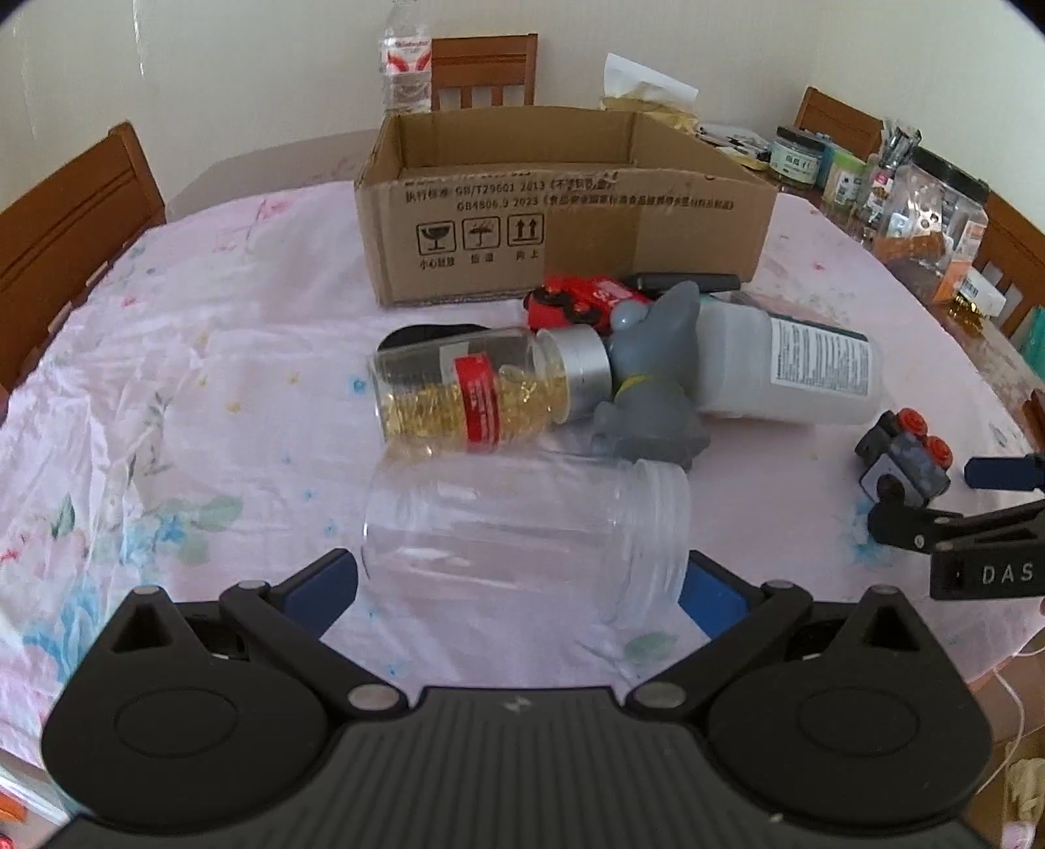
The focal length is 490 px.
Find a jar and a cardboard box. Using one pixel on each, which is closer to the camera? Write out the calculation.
Jar: at (491, 387), depth ≈ 17.3 cm
Cardboard box: at (473, 202), depth ≈ 23.0 cm
Comparison: 17.3 < 23.0
Closer to the camera: jar
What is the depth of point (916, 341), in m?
0.284
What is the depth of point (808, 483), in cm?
19.4
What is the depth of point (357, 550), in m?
0.169
